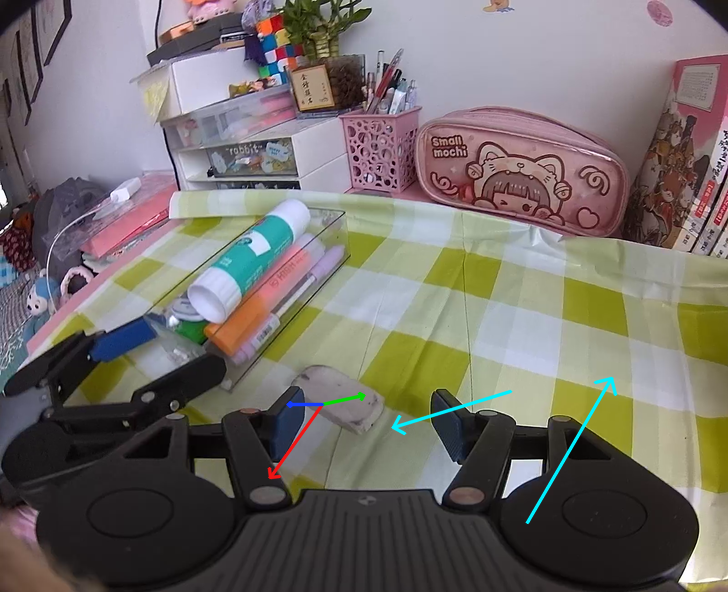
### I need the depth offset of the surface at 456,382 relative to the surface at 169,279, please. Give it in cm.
-12.3 centimetres.

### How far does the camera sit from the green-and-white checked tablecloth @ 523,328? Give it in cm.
21.4 centimetres.

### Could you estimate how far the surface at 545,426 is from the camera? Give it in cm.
16.0 centimetres.

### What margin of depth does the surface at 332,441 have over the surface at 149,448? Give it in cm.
10.3 centimetres.

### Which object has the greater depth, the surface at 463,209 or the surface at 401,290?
The surface at 463,209.

